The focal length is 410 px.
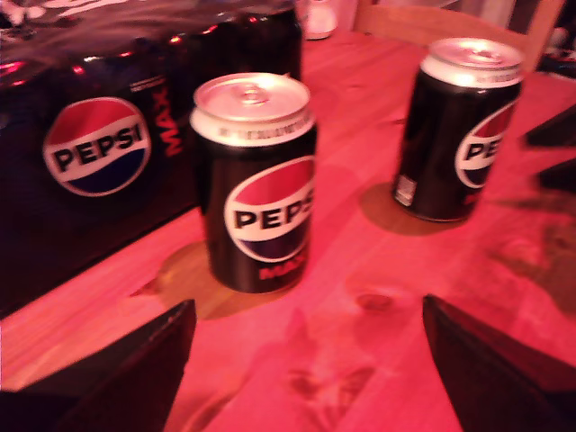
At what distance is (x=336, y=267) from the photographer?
0.268 meters

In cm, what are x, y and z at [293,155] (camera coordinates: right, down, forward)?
(0.0, -3.0, 18.7)

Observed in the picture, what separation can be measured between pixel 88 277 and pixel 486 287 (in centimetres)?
25.0

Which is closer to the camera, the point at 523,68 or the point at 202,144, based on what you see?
the point at 202,144

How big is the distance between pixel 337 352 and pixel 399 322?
1.67 inches

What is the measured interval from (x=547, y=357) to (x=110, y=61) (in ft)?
0.790

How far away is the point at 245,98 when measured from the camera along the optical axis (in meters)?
0.193

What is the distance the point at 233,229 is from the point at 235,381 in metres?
0.077

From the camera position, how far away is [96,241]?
0.256m

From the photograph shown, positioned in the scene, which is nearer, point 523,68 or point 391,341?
point 391,341

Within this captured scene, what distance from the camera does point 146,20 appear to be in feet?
0.899

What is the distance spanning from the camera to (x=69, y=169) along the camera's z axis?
0.226 meters

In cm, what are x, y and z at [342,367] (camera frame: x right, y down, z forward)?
(2.5, 7.6, 21.2)

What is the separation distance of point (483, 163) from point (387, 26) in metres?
0.567

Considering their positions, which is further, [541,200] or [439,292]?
[541,200]

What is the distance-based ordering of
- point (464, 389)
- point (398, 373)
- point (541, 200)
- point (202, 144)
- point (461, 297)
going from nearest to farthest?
1. point (464, 389)
2. point (202, 144)
3. point (398, 373)
4. point (461, 297)
5. point (541, 200)

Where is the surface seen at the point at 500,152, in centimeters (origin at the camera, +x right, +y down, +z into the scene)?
(19.6, -6.5, 38.8)

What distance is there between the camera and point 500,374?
0.090 m

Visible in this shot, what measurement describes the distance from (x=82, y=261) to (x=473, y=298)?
24.2 cm

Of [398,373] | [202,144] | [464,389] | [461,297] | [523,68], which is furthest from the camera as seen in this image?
[523,68]

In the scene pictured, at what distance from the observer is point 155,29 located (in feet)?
0.851

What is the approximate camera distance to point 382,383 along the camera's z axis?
206 millimetres

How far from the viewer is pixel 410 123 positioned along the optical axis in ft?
0.906
